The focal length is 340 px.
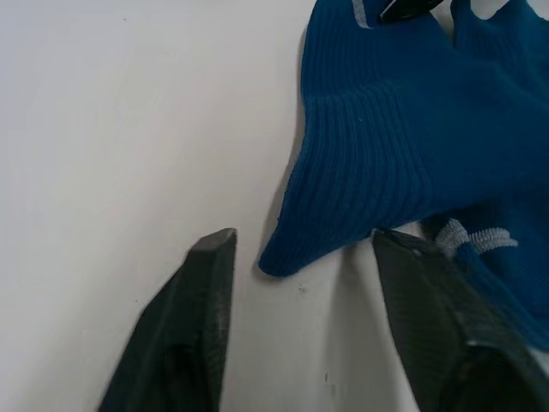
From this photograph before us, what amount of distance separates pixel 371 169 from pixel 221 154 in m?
0.06

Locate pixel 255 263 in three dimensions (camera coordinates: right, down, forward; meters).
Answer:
(-0.005, 0.019, 0.108)

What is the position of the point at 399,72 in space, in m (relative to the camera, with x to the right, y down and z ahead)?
(0.056, -0.057, 0.147)

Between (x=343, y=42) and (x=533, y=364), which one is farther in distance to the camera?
(x=343, y=42)

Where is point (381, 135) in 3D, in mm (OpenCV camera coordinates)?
(38, -24, 116)

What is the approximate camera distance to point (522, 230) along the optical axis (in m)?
0.10

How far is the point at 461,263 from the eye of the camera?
0.317 ft

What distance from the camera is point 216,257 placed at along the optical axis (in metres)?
0.07

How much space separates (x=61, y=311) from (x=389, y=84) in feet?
0.46

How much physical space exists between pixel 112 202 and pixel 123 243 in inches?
0.68

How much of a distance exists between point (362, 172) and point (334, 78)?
0.06m

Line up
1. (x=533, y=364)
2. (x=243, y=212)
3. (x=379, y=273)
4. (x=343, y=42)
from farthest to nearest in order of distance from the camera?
1. (x=343, y=42)
2. (x=243, y=212)
3. (x=379, y=273)
4. (x=533, y=364)

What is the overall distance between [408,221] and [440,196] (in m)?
0.01

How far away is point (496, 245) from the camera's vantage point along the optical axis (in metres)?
0.10

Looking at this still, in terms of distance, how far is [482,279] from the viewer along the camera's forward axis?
0.308 feet

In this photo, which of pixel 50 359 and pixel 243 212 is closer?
pixel 50 359

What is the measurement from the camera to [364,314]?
0.10 meters

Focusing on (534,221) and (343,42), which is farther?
(343,42)

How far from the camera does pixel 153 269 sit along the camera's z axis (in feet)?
0.35

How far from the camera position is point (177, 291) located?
6.7 cm

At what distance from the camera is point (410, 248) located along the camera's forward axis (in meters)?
0.08

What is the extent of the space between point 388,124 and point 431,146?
17mm

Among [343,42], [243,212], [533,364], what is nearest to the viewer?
[533,364]
